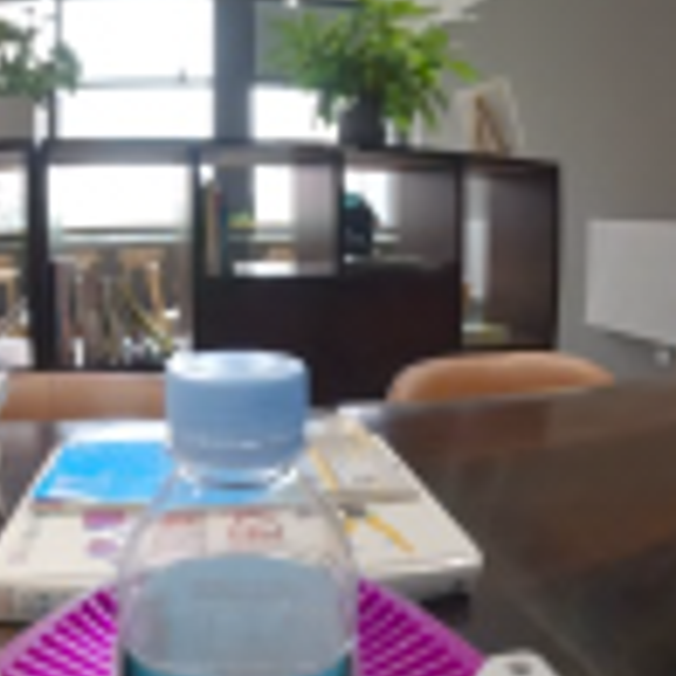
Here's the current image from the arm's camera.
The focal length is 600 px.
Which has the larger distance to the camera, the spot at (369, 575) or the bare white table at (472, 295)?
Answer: bare white table not found
How far back from the lens is the spot at (44, 382)? Don't use digits.
Answer: six hundred ninety-nine millimetres
What's the camera's distance to the wooden table at (631, 500)? Don't use digits.
Answer: four hundred fifty-four millimetres
